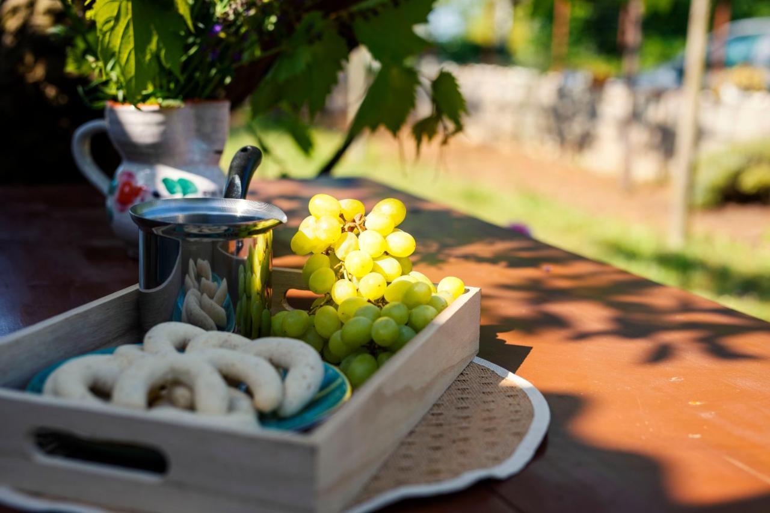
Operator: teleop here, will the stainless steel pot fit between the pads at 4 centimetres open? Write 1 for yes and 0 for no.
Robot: 0
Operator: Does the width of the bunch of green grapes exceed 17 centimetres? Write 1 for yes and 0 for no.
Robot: 0
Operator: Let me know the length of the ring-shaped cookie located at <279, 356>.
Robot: Approx. 7.8 centimetres
